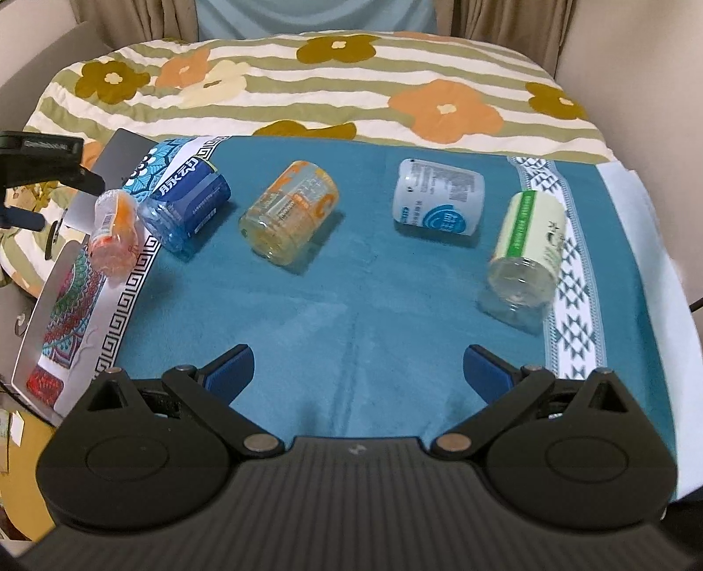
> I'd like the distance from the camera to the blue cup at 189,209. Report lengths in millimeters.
It's roughly 278 millimeters from the lens.
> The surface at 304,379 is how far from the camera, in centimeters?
Estimated at 24.1 centimeters.
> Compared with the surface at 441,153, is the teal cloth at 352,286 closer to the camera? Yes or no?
Yes
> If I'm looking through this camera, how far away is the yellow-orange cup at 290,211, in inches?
Depth: 10.1 inches.
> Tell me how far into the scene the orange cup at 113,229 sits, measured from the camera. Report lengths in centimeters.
About 26.1 centimeters.
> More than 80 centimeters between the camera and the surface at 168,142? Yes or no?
No
